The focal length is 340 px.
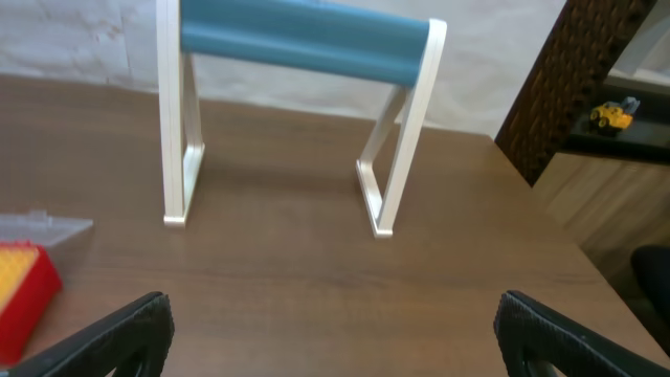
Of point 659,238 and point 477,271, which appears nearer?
point 477,271

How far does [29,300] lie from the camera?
12.09 inches

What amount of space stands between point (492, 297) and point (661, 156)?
1.001 meters

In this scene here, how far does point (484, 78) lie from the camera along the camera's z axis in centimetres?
74.5

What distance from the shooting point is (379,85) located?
28.35 inches

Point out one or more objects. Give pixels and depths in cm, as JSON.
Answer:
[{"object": "blue top bar", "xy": [305, 37], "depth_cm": 36.4}]

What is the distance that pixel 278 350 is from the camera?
35.3cm

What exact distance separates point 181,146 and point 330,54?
198 mm

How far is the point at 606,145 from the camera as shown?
0.986m

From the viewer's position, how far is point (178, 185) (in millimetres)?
414

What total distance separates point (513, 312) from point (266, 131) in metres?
0.596

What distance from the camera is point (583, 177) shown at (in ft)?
3.389

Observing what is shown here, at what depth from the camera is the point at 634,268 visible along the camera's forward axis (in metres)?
1.038

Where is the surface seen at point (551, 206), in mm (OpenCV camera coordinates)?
(705, 49, 1102)

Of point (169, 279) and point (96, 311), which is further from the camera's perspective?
point (169, 279)

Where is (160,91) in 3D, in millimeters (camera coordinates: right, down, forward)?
(-181, -105, 358)

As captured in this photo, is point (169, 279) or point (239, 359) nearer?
point (239, 359)

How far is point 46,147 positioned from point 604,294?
0.851 metres
